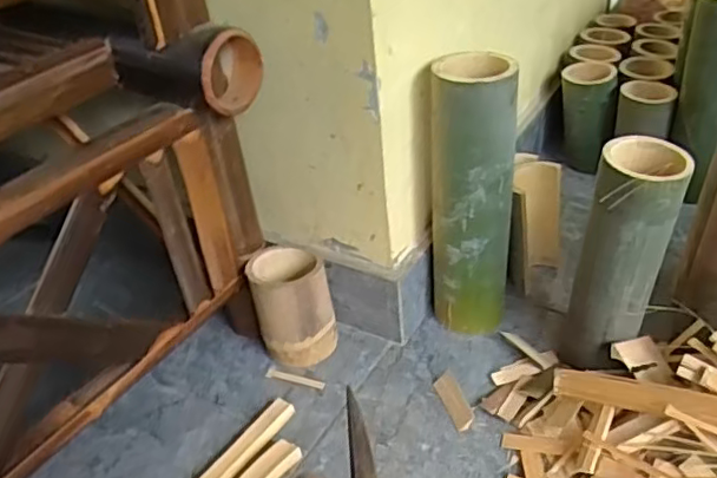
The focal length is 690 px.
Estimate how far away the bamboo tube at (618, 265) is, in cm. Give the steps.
Edge pixels: (654, 137), (596, 368)
Actual size ≈ 25.1 cm
Size in the image = √((654 − 596)² + (368 − 137)²) = 238 px
Distance from the camera = focal length × actual size / size in the image = 690 × 25.1 / 238 = 72.8 cm
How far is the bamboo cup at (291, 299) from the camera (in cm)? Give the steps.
Edge pixels: (277, 245), (308, 367)
Actual size ≈ 14.8 cm
Size in the image = √((308 − 277)² + (367 − 245)²) = 126 px
Distance from the camera = focal length × actual size / size in the image = 690 × 14.8 / 126 = 81.0 cm
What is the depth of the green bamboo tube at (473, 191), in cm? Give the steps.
Edge pixels: (473, 50), (473, 334)
Actual size ≈ 33.1 cm
Size in the image = 334 − 50 = 284 px
Distance from the camera = focal length × actual size / size in the image = 690 × 33.1 / 284 = 80.4 cm
